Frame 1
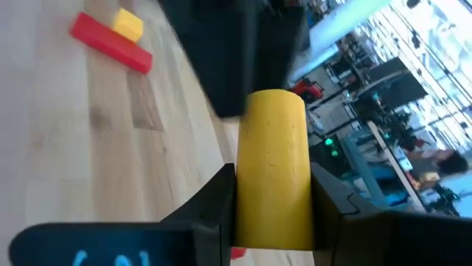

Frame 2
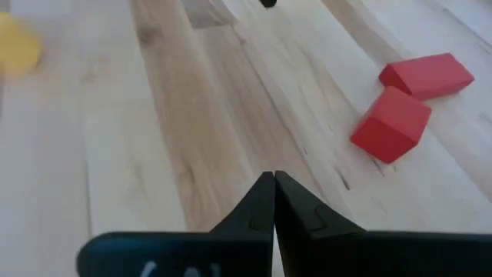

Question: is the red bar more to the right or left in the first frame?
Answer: left

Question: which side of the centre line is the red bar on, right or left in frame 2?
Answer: right

